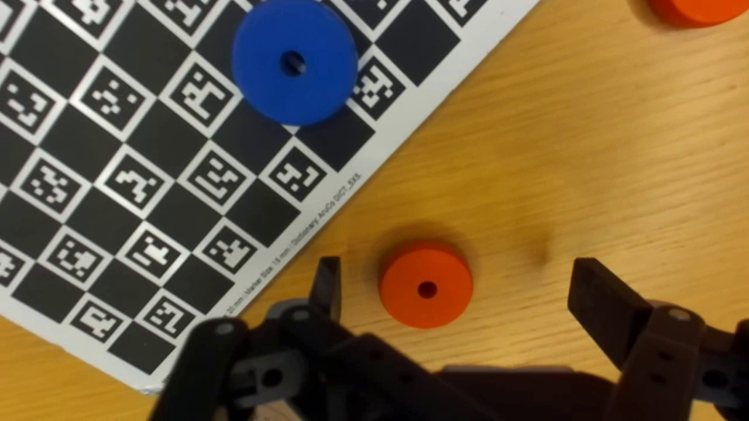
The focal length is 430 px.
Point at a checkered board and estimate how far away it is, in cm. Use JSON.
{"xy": [403, 128], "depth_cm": 14.8}
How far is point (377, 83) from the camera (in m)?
0.142
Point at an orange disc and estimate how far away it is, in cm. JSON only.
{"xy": [426, 285], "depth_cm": 17.2}
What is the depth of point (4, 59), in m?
0.133
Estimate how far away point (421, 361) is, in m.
0.190
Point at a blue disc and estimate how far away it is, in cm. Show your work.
Position in the image: (269, 76)
Endpoints: (232, 63), (357, 63)
Size in pixels = 357 − 232 = 125 px
True size ≈ 3.7 cm
Depth = focal length × true size ÷ size in pixels = 430 × 3.7 ÷ 125 = 12.7 cm
